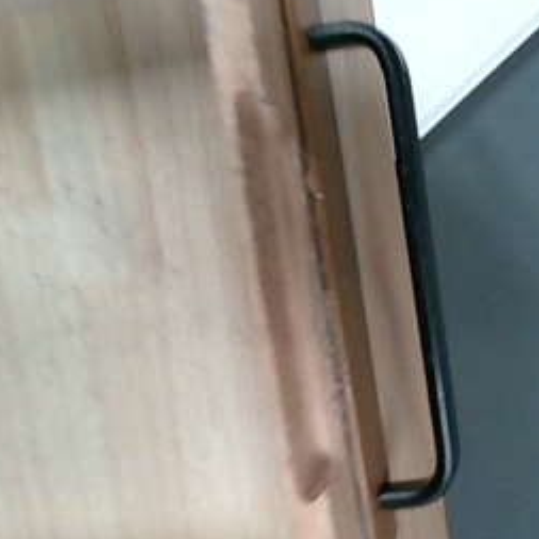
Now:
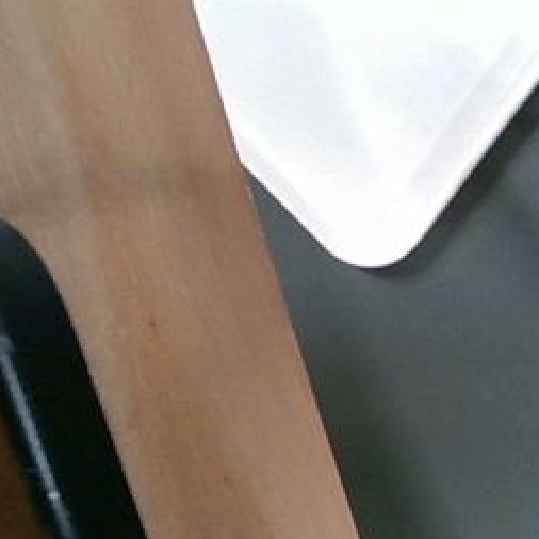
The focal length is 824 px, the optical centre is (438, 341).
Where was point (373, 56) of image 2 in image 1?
[393, 18]
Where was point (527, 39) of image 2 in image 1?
[504, 26]
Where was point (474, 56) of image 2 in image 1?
[466, 31]
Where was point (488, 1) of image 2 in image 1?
out of view
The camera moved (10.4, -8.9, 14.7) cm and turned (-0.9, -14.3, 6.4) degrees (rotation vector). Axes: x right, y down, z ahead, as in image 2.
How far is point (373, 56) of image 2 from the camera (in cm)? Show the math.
Same point in image 1: (393, 18)
Lens distortion: small
Without the rotation = (393, 18) rotated by (0.9, 14.3, -6.4) degrees = (563, -6)
Parallax in x = 563 - 373 = 190 px
Pixels from centre = 563 - 438 = 125 px
Depth = (focal length · move right - pixels from centre · move ahead) / parallax = (824 · 10.4 - 125 · 14.7) / 190 = (8569.6 - 1837.5) / 190 = 6732.1 / 190 = 35.4 cm
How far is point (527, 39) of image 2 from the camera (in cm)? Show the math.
Same point in image 1: (504, 26)
Lens distortion: small
Without the rotation = (504, 26) rotated by (0.9, 14.3, -6.4) degrees = (681, -22)
Parallax in x = 681 - 527 = 154 px
Pixels from centre = 681 - 438 = 243 px
Depth = (focal length · move right - pixels from centre · move ahead) / parallax = (824 · 10.4 - 243 · 14.7) / 154 = (8569.6 - 3572.1) / 154 = 4997.5 / 154 = 32.5 cm
